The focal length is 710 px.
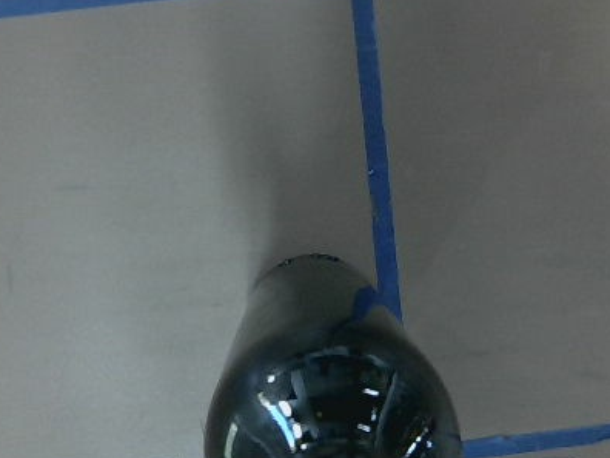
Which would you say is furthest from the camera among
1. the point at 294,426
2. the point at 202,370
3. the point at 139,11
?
the point at 202,370

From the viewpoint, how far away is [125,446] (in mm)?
354

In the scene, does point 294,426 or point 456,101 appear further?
point 456,101

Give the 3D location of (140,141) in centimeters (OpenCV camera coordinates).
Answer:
(-7.7, -4.1, 33.5)

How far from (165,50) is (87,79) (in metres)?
0.039

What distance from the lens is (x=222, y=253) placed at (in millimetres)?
343

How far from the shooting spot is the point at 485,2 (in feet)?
1.088

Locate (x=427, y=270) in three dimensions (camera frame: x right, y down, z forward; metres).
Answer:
(0.060, 0.020, 0.347)

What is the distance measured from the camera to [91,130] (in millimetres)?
334

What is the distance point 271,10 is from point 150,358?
0.176 metres

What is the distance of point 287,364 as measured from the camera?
0.632 feet

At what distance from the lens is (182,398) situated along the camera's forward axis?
1.154ft

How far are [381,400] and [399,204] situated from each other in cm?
16.9

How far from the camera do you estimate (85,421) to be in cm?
35.2

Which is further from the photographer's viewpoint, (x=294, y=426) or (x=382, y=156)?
(x=382, y=156)

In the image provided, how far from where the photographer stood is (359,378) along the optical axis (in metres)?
0.188

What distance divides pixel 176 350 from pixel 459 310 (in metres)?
0.140

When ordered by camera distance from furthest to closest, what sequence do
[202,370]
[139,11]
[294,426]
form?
[202,370] → [139,11] → [294,426]

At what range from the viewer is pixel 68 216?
0.338 m

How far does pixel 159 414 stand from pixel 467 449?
0.155 meters

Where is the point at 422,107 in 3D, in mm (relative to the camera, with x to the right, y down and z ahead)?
(56, -58, 337)

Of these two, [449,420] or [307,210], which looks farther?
[307,210]

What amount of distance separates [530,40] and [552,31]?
0.036ft
